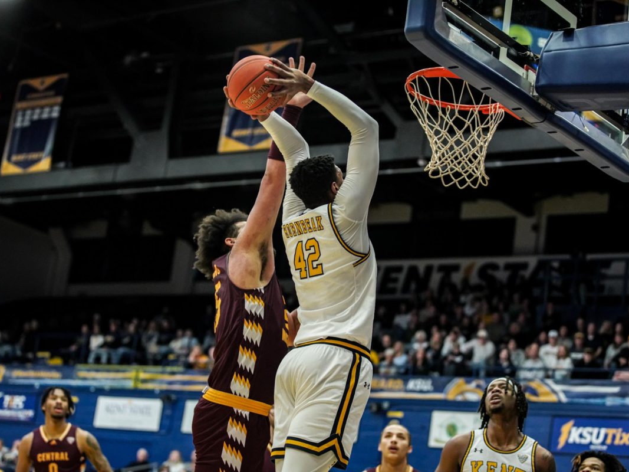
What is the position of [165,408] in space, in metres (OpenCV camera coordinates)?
(-2.98, 3.45, 17.91)

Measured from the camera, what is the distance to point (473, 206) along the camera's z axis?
956 inches

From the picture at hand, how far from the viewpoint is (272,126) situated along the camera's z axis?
4505 millimetres

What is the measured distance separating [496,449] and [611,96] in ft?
7.96

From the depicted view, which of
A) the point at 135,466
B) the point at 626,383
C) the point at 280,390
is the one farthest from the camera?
the point at 135,466

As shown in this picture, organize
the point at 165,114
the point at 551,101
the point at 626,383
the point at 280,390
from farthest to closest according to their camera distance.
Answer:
the point at 165,114 > the point at 626,383 > the point at 551,101 > the point at 280,390

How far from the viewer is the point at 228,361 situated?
4.55 metres

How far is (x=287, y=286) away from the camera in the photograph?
25.1 metres

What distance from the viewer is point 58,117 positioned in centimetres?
1949

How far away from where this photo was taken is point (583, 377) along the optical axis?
1597 cm

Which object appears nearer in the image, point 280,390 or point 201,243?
point 280,390

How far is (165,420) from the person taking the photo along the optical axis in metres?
17.8

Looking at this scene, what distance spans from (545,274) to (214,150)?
32.4 ft

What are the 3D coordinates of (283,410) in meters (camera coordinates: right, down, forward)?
(-0.14, 0.80, 4.13)

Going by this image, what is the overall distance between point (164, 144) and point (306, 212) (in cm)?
1612

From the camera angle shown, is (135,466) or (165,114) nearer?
(135,466)

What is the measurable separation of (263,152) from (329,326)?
14305mm

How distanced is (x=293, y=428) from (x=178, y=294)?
79.3 feet

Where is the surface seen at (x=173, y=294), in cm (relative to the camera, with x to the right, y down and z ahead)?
(-443, 182, 2818)

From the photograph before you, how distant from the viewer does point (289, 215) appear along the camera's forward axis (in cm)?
446

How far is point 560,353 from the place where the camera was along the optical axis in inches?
618

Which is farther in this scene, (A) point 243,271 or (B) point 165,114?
(B) point 165,114

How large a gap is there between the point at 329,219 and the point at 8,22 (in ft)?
63.1
